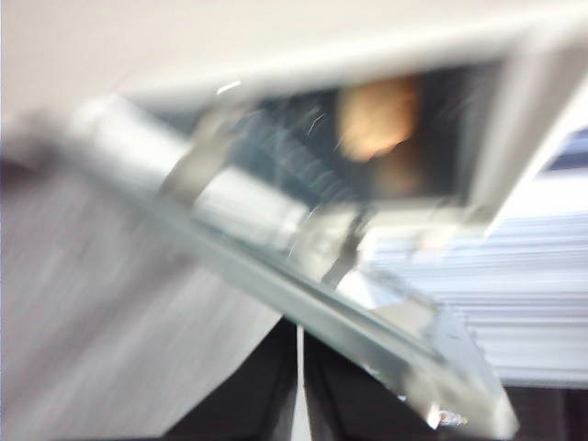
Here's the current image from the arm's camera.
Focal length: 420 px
Weighing pixel (259, 37) against pixel (140, 158) for camera distance, the nearer is pixel (259, 37).
Comparing how far pixel (235, 255) and pixel (250, 336) are from the camera, the farther is pixel (250, 336).
The range from the camera to pixel (355, 17) is 89 mm.
From the look of it, pixel (11, 43) is 121 mm from the camera.
The depth at pixel (158, 279) is 260 mm.
The distance separating pixel (11, 43) and pixel (250, 336) is roughly 300 mm.
